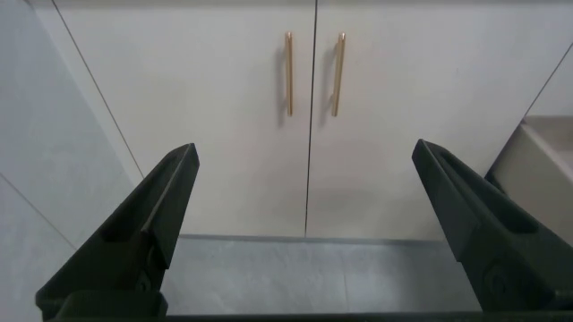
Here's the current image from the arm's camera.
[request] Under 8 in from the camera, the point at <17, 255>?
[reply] no
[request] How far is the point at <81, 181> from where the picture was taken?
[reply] Roughly 553 mm from the viewpoint.
